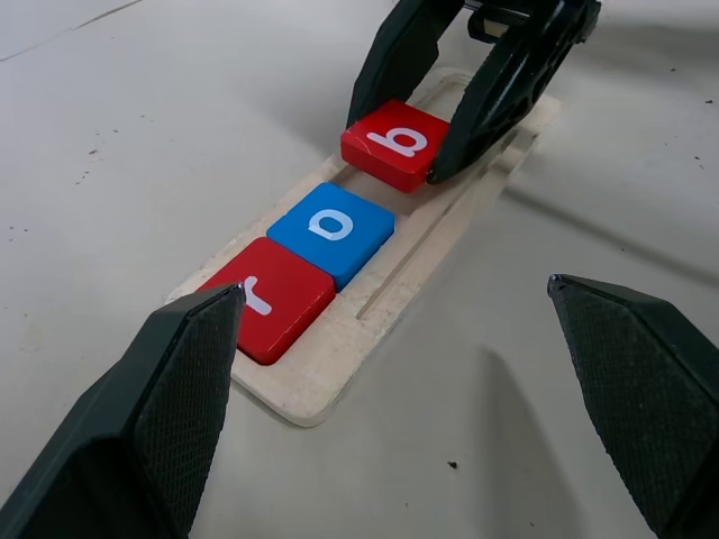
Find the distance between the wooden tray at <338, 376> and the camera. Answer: 11.2 centimetres.
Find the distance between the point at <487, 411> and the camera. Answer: 11.0 centimetres.
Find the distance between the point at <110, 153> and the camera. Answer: 18.3 centimetres.
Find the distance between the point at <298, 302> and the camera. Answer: 12.1 centimetres.
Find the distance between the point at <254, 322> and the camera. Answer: 11.7 centimetres.
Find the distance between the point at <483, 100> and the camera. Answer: 13.5 centimetres.
